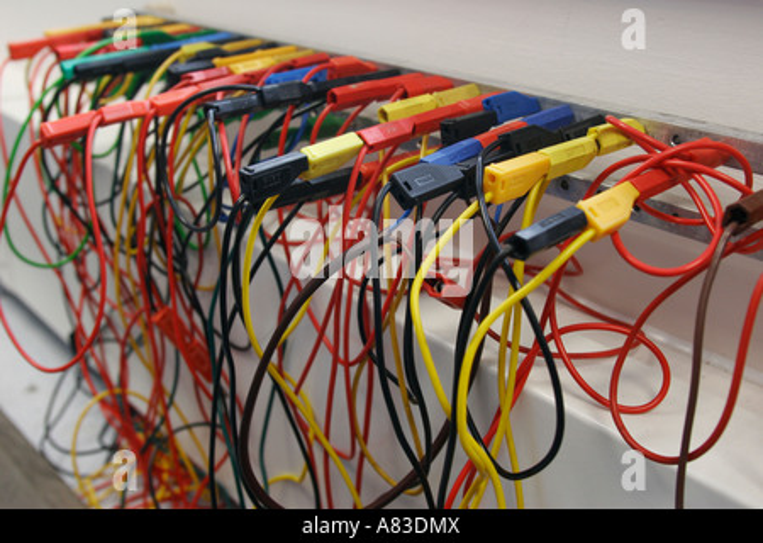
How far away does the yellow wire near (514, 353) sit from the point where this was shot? 780 mm.
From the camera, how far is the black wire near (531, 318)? 733 mm.
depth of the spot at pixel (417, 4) 1069 mm.
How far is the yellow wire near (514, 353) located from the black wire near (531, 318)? 55 mm.
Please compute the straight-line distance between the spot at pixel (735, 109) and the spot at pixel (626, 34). 112 mm.
